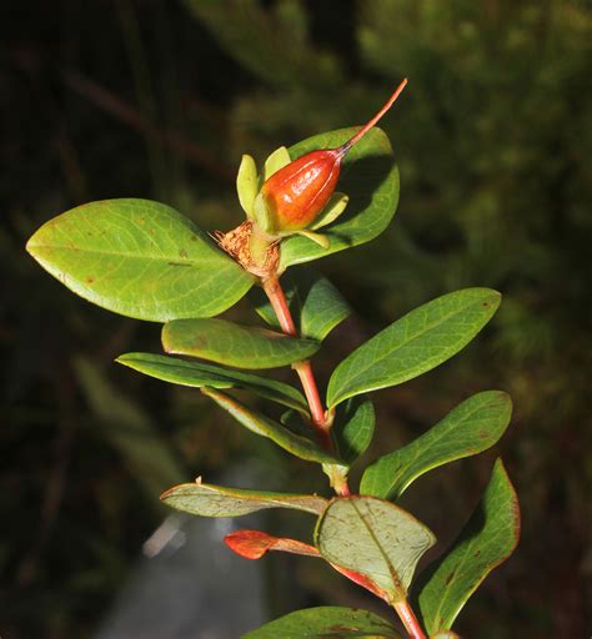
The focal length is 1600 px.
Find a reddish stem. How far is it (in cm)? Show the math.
Position in the image: (304, 372)
Endpoints: (271, 277), (346, 494)
Apparent size = √((346 − 271)² + (494 − 277)²) = 230 px
Real size ≈ 3.5 cm
Distance = focal length × real size / apparent size = 1600 × 3.5 / 230 = 24.3 cm
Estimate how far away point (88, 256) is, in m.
0.229
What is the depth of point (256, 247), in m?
0.235
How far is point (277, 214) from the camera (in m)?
0.227
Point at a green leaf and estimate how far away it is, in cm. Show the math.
Position in the image: (139, 260)
Endpoints: (34, 235), (249, 287)
Apparent size = √((249 − 34)² + (287 − 235)²) = 221 px
Real size ≈ 3.2 cm
Distance = focal length × real size / apparent size = 1600 × 3.2 / 221 = 23.2 cm
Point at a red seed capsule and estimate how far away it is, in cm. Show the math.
Position in the image: (311, 180)
Endpoints: (272, 221), (406, 80)
Apparent size = √((406 − 272)² + (221 − 80)²) = 195 px
Real size ≈ 2.7 cm
Distance = focal length × real size / apparent size = 1600 × 2.7 / 195 = 22.2 cm
